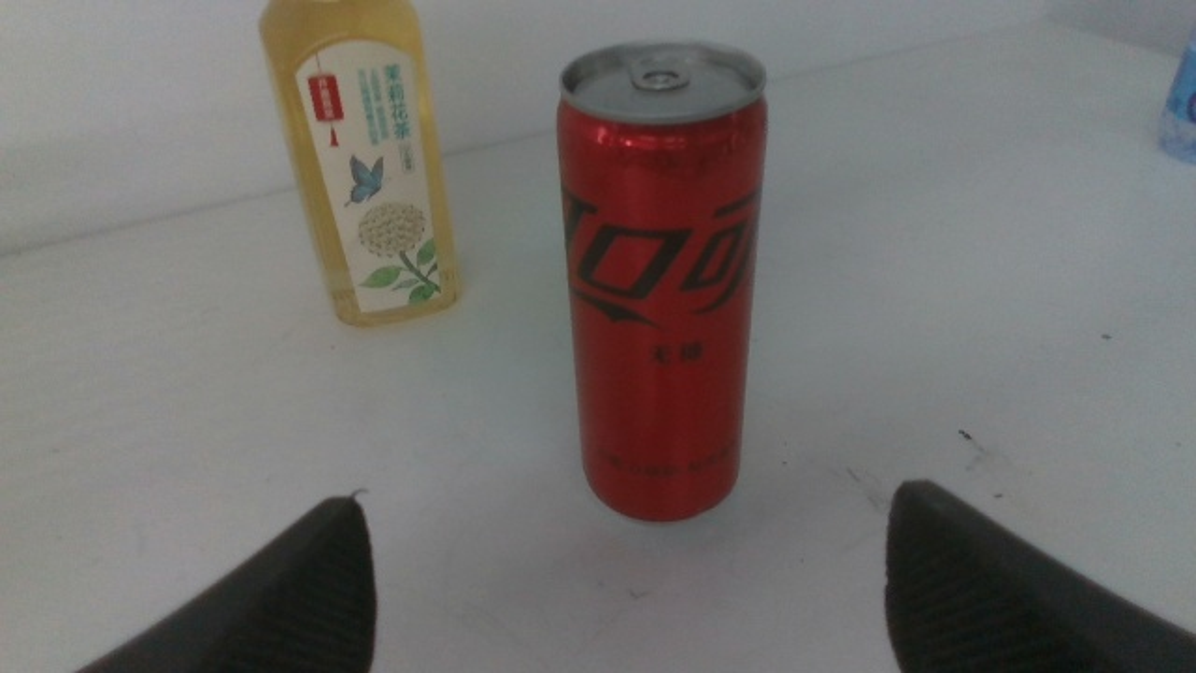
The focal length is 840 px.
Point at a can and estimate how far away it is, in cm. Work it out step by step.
Position in the image: (666, 281)
Edge pixels: (569, 282), (752, 282)
Size in the image = 752 − 569 = 183 px
Actual size ≈ 5.3 cm
Distance = focal length × actual size ÷ size in the image = 840 × 5.3 ÷ 183 = 24.3 cm
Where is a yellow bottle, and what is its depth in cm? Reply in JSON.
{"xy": [365, 169], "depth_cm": 34.8}
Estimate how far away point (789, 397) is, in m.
0.340
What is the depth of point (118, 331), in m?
0.395
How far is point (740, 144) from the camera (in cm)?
21.4
